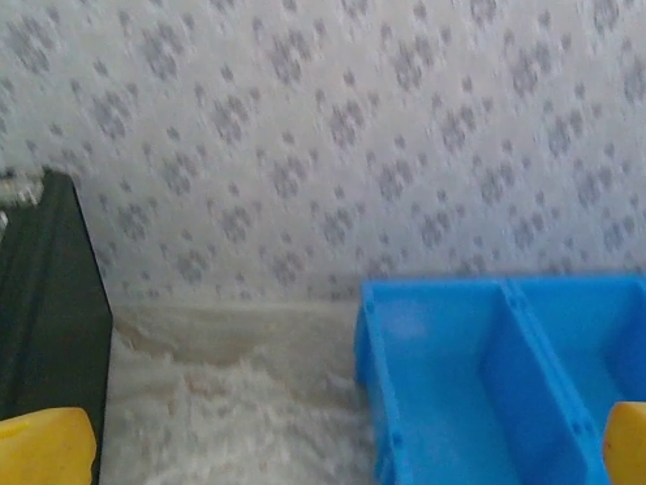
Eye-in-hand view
Is point <354, 267> nearer to the point the photo was taken from than point <354, 353>?
a. No b. Yes
a
Calculate the distance from point <116, 471> to point <405, 48>.
a. 0.277 meters b. 0.164 meters c. 0.467 meters d. 0.097 meters
c
quick q: point <405, 48> under 0.3 meters from the cam?
a. No b. Yes
a
